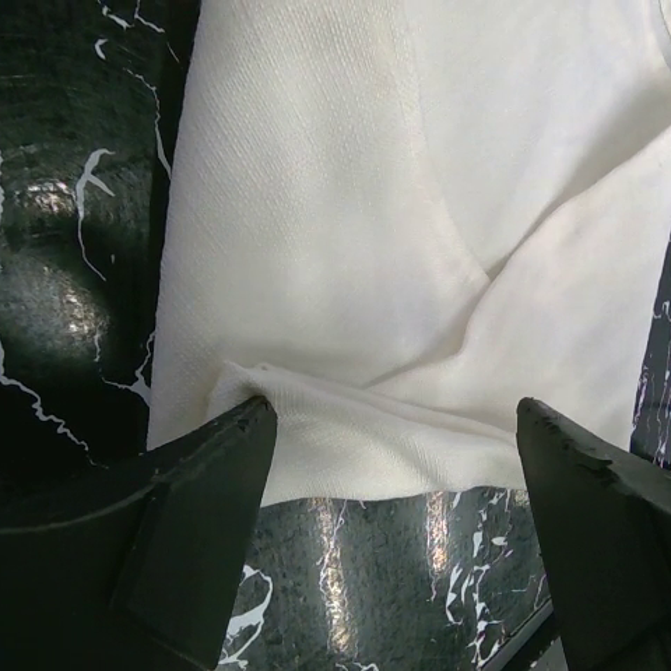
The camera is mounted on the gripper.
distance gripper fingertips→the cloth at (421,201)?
Close to 0.07 meters.
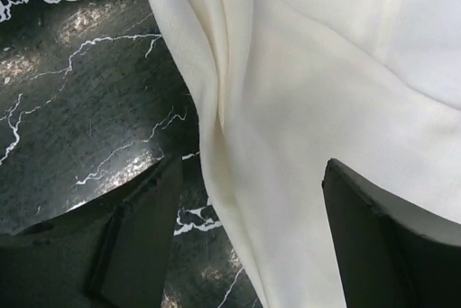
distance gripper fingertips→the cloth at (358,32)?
Close to 0.10 meters.
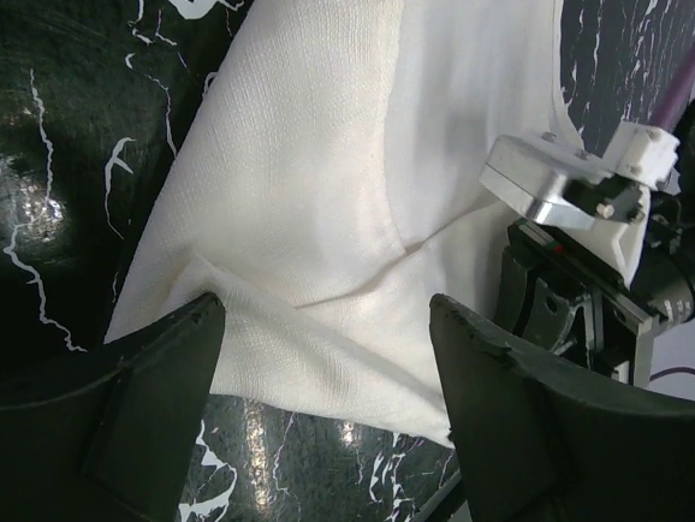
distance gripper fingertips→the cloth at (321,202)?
Close to 0.04 meters.
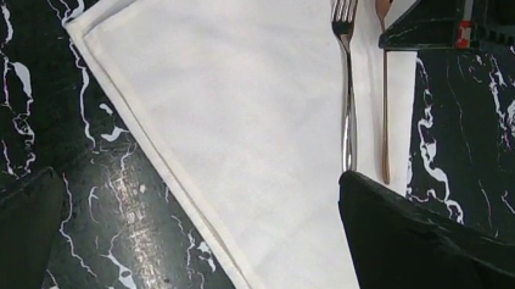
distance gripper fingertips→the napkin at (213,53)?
Close to 0.26 meters.
